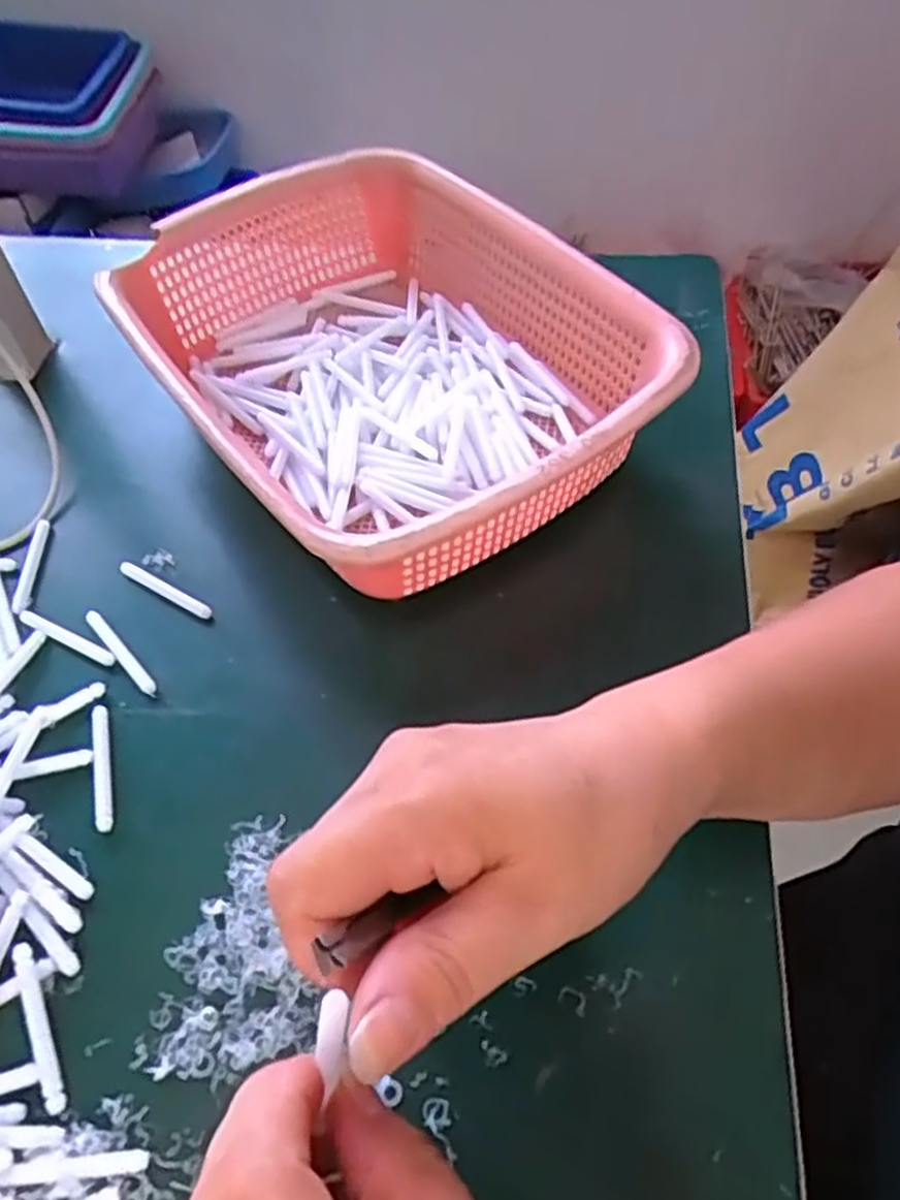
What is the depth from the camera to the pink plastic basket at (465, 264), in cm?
43.6
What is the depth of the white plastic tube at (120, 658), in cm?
38.4
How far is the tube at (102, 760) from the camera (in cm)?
34.8
